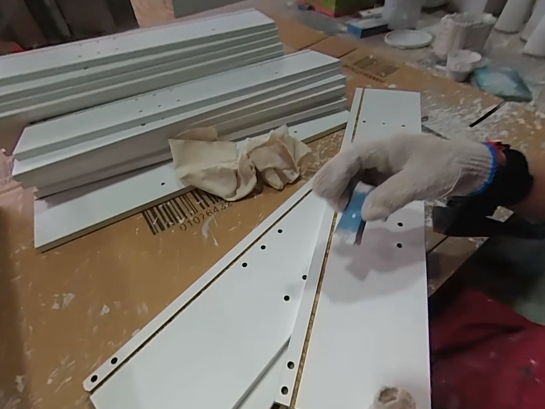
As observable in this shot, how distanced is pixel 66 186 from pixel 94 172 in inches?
1.81

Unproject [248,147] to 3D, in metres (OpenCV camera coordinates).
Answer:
(-0.035, -0.083, 0.426)

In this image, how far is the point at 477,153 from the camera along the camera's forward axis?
10.24 inches

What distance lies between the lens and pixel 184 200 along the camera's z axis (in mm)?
451

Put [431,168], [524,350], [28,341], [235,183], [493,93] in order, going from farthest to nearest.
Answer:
1. [493,93]
2. [235,183]
3. [28,341]
4. [524,350]
5. [431,168]

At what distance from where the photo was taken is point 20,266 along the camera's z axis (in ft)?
1.262

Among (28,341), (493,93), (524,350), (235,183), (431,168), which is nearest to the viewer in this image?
(431,168)

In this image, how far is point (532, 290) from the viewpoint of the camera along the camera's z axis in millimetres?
1101

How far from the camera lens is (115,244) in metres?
0.402

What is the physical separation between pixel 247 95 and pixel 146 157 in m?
0.200

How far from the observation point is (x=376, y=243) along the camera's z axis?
1.109ft

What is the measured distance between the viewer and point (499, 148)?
10.74 inches

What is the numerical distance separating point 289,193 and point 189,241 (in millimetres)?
165

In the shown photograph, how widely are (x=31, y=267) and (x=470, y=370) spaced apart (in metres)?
0.522

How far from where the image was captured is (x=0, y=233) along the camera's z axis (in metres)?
0.433

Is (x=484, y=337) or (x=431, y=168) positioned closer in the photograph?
(x=431, y=168)

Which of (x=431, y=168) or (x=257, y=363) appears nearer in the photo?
(x=431, y=168)

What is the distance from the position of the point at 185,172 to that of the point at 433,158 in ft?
1.173

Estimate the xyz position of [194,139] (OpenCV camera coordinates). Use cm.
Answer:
(-13.1, -10.9, 49.2)

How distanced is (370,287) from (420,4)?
3.179 feet

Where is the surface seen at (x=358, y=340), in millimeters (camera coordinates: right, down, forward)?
(80, 127, 274)

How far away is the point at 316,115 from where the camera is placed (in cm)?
55.9

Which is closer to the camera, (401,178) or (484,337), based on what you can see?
(401,178)
